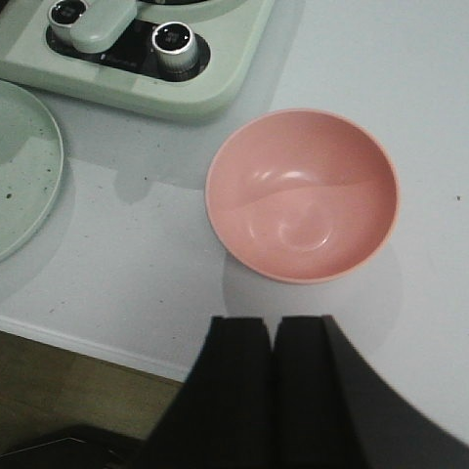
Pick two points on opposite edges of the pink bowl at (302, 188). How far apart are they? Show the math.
Real span ~ 13.4 cm
Opposite edges: (205, 196), (398, 196)
Apparent span = 398 - 205 = 193 px
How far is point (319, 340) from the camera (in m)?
0.10
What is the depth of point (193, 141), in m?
0.42
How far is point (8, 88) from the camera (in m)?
0.41
